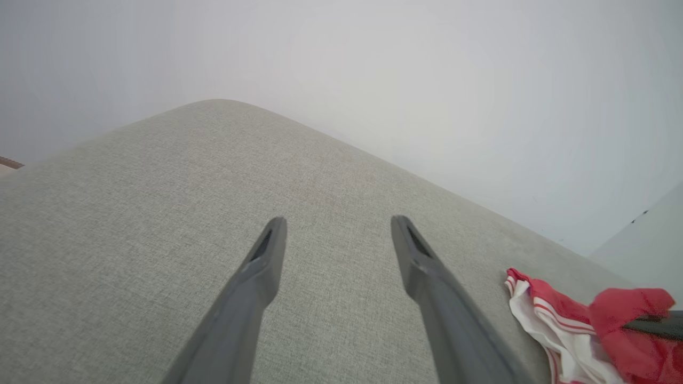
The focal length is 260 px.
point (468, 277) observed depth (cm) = 29
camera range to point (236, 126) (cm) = 40
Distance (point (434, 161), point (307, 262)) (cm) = 51
